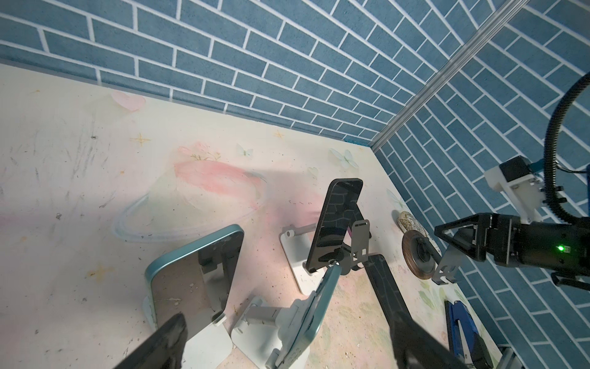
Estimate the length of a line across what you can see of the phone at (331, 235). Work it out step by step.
Real size ≈ 15.0 cm
Edges: (322, 267), (349, 178)
Size in the image = √((349 − 322)² + (267 − 178)²) = 93 px
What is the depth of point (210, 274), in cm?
17.2
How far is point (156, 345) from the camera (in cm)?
7.3
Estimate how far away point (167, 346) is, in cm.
7.6
